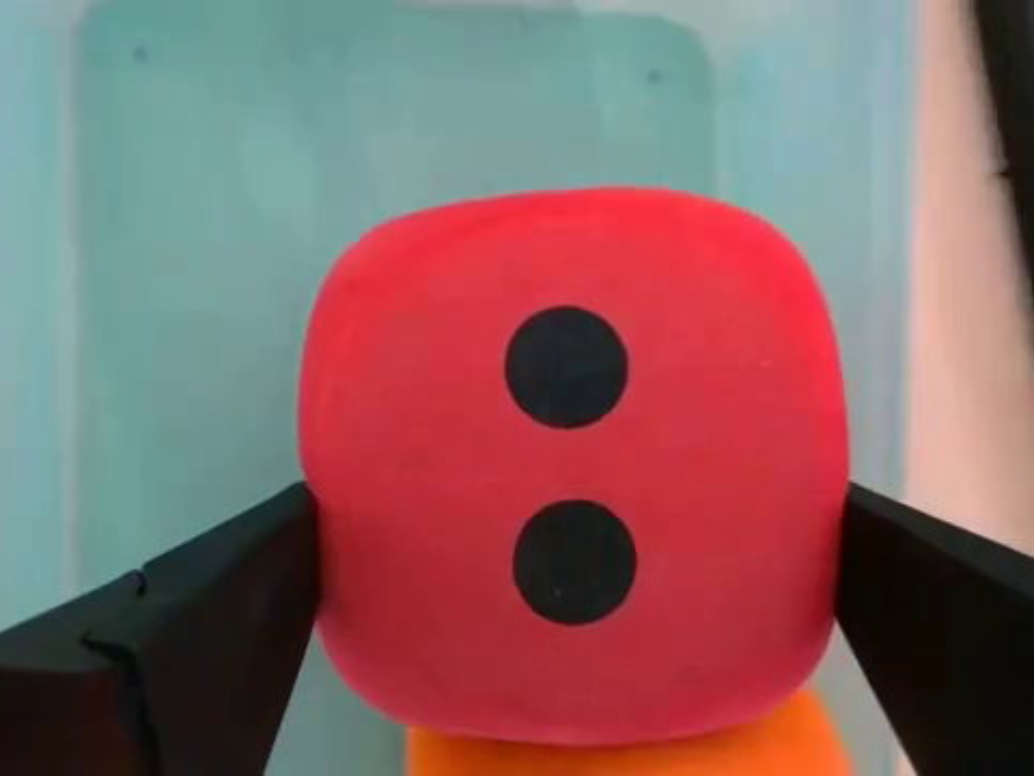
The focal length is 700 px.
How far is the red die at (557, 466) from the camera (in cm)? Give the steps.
Physical span ≈ 7.3 cm
Edge pixels: (304, 466), (845, 466)
Apparent span = 845 - 304 = 541 px
Distance = focal length * physical span / apparent span = 700 * 7.3 / 541 = 9.4 cm
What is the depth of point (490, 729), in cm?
9.4
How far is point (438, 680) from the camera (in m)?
0.094
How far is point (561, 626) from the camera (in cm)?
9.2
